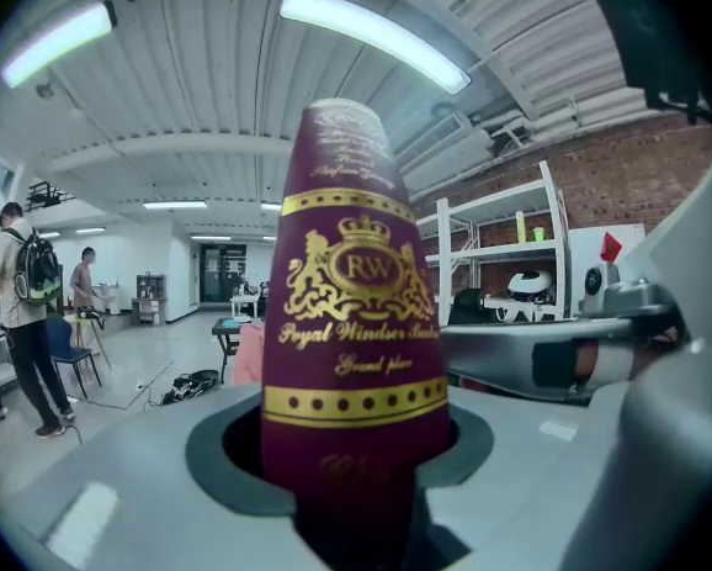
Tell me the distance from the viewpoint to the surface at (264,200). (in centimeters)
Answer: 366.7
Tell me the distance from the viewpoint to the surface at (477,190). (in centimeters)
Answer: 204.9
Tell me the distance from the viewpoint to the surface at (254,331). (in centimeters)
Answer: 111.7
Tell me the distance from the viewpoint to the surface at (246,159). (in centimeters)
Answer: 219.3
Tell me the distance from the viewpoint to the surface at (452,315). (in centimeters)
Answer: 146.6
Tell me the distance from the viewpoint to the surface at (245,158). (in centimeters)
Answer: 216.8
